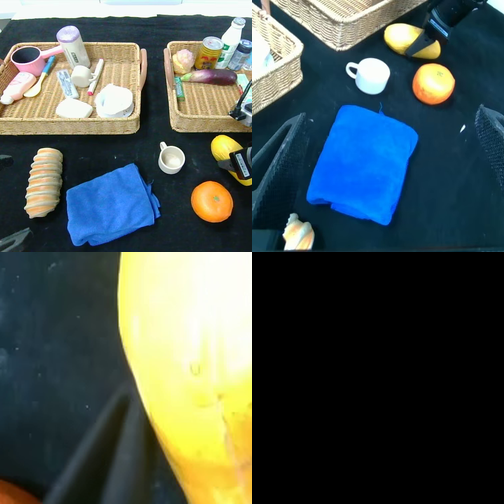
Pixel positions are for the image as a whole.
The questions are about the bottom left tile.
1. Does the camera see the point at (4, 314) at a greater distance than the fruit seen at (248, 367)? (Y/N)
Y
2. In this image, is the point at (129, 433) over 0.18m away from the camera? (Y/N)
N
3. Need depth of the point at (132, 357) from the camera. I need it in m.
0.107m, roughly.
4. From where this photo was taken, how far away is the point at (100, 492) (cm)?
The camera is 10.0cm from the point at (100, 492).
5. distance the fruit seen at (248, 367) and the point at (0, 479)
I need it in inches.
They're about 4.2in apart.
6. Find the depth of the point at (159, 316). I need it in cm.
Looks like 9.6cm.
